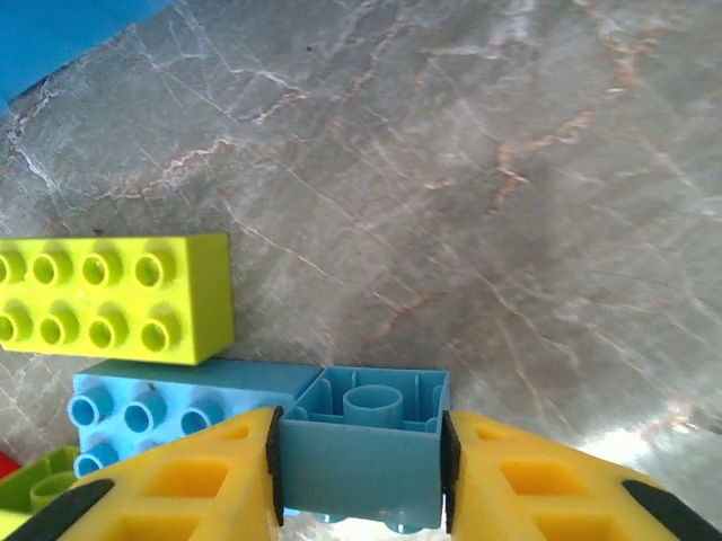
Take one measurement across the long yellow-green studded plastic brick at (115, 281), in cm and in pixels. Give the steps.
Actual size ≈ 3.1 cm
Opposite edges: (114, 238), (117, 358)
Apparent size = sqrt((117 - 114)^2 + (358 - 238)^2) = 120 px
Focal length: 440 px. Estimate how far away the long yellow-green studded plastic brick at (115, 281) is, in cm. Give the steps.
Depth = focal length * actual size / apparent size = 440 * 3.1 / 120 = 11.4 cm
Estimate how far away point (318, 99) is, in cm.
11.1
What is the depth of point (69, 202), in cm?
13.6
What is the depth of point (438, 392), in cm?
10.0
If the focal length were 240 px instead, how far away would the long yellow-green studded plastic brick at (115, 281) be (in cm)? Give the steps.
Depth = focal length * actual size / apparent size = 240 * 3.1 / 120 = 6.2 cm
